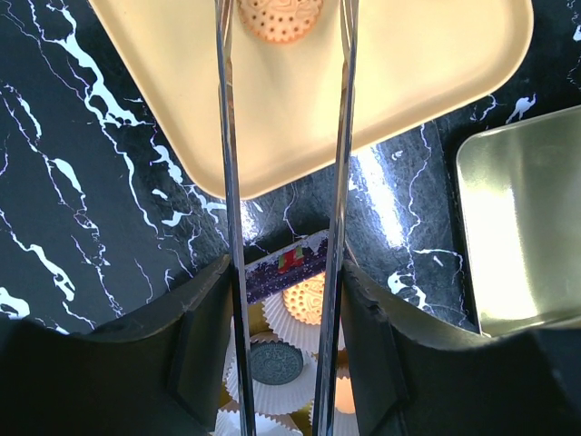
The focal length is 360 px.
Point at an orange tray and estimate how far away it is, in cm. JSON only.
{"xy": [408, 74], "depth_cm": 21.7}
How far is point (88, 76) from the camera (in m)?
0.221
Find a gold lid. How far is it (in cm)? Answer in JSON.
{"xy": [517, 236], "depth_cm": 25.7}
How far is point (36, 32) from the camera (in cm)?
21.3
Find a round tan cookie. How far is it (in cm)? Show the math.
Location: (280, 18)
Opposite edges: (241, 22), (316, 22)
Size in the image = 316 − 241 = 75 px
Real size ≈ 4.3 cm
Distance from the camera = focal length × real size ÷ size in the image = 360 × 4.3 ÷ 75 = 20.6 cm
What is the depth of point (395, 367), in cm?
7.2
